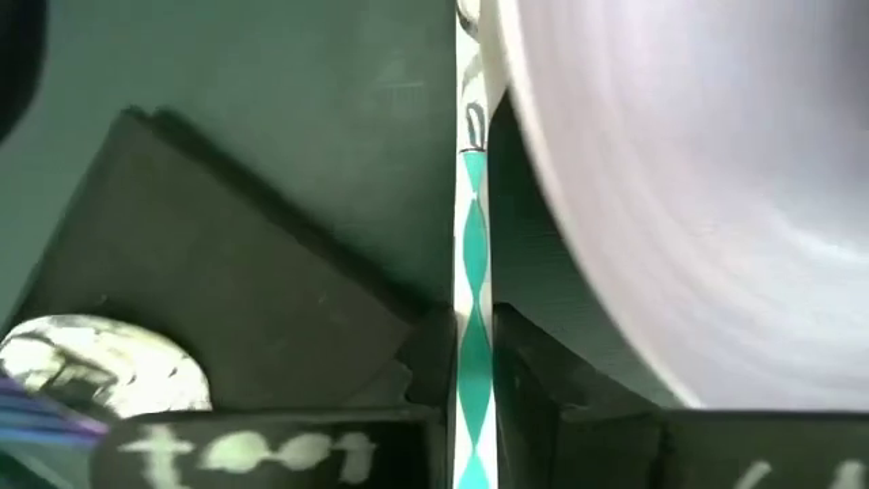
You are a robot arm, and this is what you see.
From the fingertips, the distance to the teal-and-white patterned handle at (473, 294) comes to 0.7 in.
